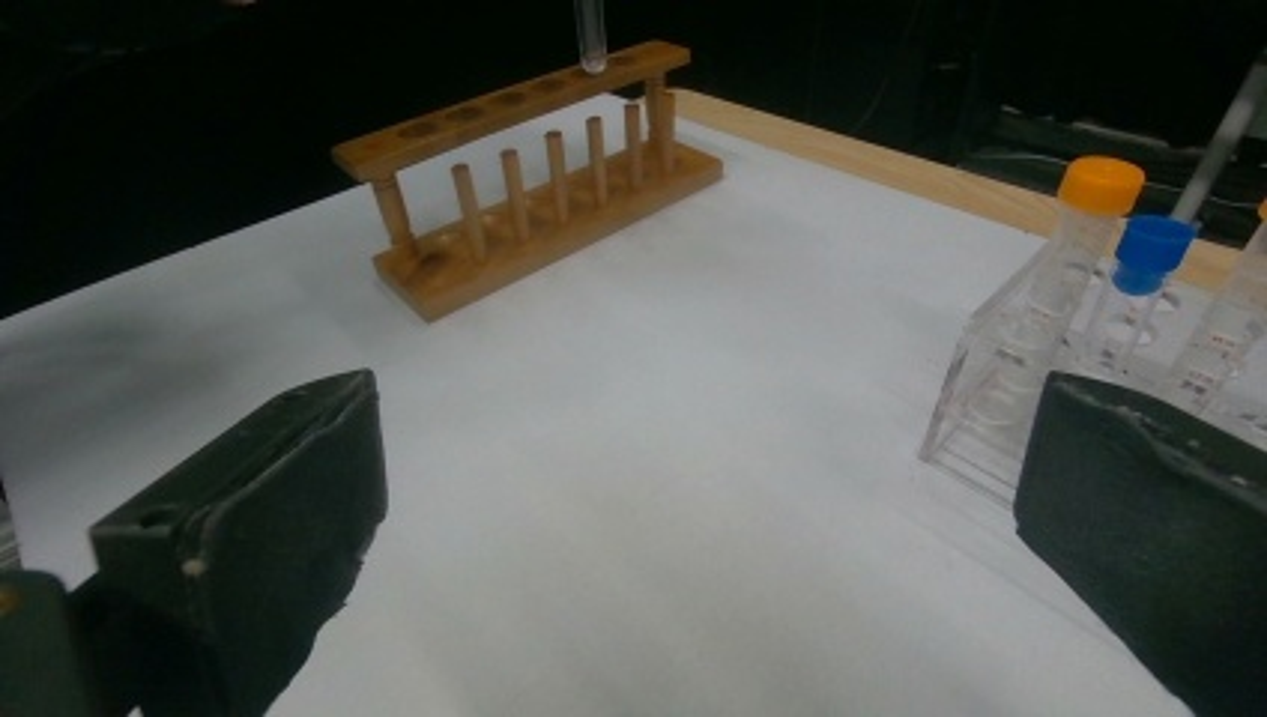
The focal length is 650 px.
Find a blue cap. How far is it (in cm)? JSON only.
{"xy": [1157, 237], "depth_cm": 18.1}
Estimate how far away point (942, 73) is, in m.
1.494
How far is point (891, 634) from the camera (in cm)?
21.9
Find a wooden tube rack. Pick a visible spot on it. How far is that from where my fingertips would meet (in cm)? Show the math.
Where the fingertips would meet: pixel (683, 395), depth ≈ 11.2 cm
Wooden tube rack: pixel (449, 264), depth ≈ 38.2 cm
Ahead = object depth − fingertip depth = 38.2 − 11.2 = 27.0 cm
Right of the fingertips ≈ -11.6 cm
Down from the fingertips ≈ -6.1 cm
Distance = √(ahead² + right² + down²) = √(27.0² + (-11.6)² + (-6.1)²) = 30.0 cm
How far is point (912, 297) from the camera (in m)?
0.357
